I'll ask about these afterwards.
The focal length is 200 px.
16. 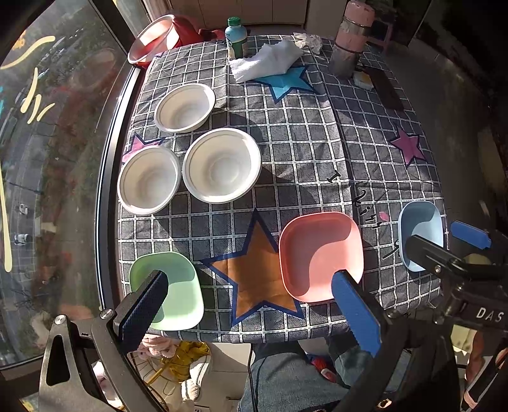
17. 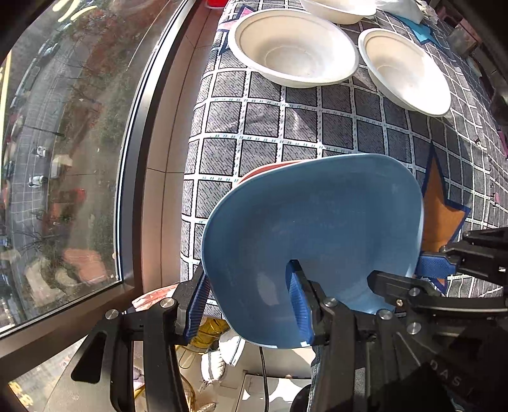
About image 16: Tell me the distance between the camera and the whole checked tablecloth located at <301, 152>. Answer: 37.4 cm
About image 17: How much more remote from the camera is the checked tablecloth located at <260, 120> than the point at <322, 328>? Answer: 12.3 cm
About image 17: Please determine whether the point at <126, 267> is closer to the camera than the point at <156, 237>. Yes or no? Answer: yes
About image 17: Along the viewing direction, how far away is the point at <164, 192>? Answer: 85.4 cm
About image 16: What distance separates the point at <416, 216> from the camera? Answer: 32.3 cm
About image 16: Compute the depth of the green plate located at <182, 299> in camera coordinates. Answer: 35.3 cm
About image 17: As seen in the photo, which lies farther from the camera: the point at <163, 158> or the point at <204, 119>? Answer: the point at <163, 158>
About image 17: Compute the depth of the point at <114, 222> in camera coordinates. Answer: 62.1 cm
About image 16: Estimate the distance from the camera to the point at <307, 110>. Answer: 38.6 cm
